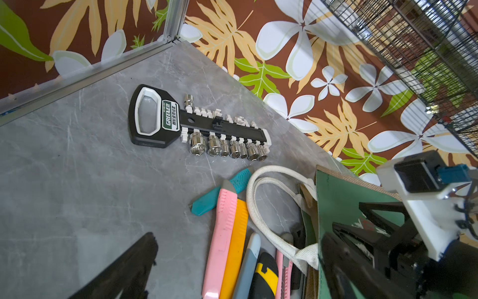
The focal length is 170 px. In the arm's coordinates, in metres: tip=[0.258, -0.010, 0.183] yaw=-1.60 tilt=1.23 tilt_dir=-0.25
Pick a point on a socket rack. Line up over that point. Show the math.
Socket rack: pixel (201, 121)
Spot straight below the gripper: (165, 273)
Gap right in the picture ≈ 0.002 m
Gap up in the picture ≈ 0.245 m
Picture right, in the arm's axes = (cos(yaw), sin(yaw)) = (cos(-1.60), sin(-1.60)) = (-0.029, -1.000)
Picture up, in the arm's axes = (-sin(yaw), cos(yaw)) = (1.000, -0.029)
Move = gap right * picture right + gap up * picture up = 0.002 * (-0.029, -1.000) + 0.245 * (1.000, -0.029) = (0.245, -0.009) m
Goal = tip + move = (0.258, -0.010) + (0.245, -0.009) = (0.503, -0.019) m
Length of the move = sqrt(0.245^2 + (-0.009)^2) = 0.245 m
Lined up before the move (within 0.02 m)? 0.245 >= 0.02, so no
